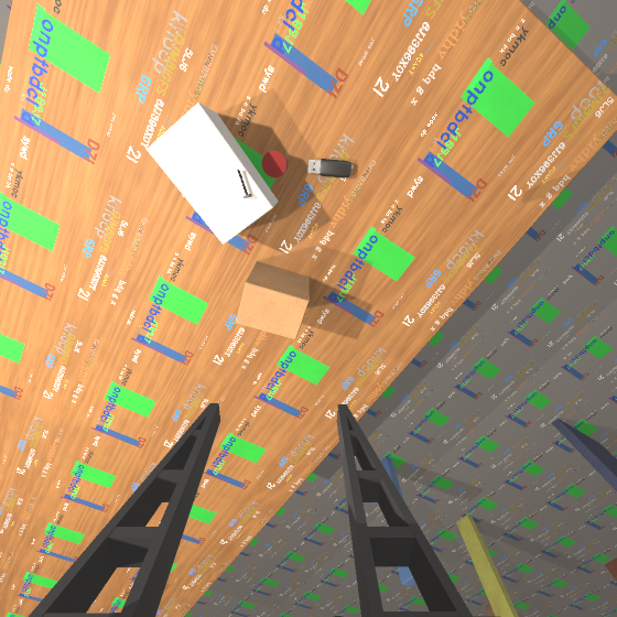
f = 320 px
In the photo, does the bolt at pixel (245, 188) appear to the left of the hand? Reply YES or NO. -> YES
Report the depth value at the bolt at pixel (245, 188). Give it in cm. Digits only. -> 26.5
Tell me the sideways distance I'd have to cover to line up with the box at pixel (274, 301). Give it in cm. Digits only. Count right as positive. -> -1.6
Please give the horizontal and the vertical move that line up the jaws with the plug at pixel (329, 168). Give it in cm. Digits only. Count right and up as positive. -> [3.6, 10.5]
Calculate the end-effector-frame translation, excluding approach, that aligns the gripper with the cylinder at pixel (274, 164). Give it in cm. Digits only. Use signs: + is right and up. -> [-1.6, 10.7]
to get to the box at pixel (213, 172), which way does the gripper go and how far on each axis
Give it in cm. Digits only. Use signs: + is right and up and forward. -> [-6.4, 10.0, 17.7]
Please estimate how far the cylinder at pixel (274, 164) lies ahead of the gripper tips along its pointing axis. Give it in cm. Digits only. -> 21.2
